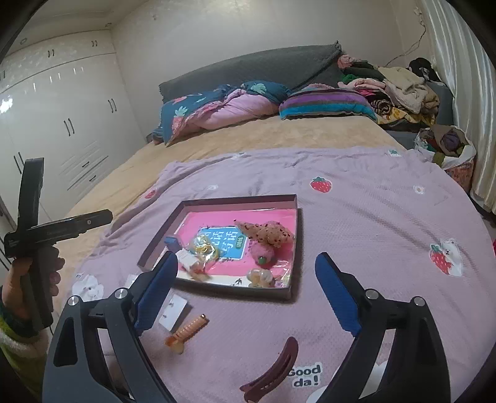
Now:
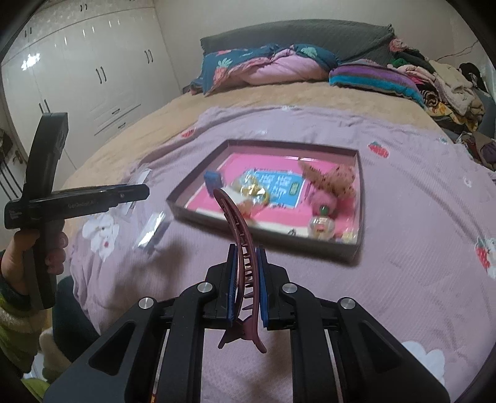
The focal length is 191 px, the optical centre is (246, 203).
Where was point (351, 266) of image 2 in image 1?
[290, 303]
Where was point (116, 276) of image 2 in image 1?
hidden
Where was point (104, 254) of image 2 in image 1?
hidden
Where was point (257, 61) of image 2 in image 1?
[211, 106]
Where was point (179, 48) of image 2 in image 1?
[139, 95]
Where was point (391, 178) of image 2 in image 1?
[331, 213]
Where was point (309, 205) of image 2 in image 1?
[251, 256]
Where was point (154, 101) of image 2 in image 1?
[120, 152]
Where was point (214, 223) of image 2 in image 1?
[175, 282]
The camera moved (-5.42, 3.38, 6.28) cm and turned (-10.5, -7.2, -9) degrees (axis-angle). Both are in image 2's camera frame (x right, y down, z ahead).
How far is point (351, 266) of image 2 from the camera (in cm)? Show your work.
Same point in image 1: (290, 303)
Lens distortion: too large to triangulate
Depth: about 20.2 cm
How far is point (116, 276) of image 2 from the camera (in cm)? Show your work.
Same point in image 1: hidden, so can't triangulate
Depth: about 25.8 cm
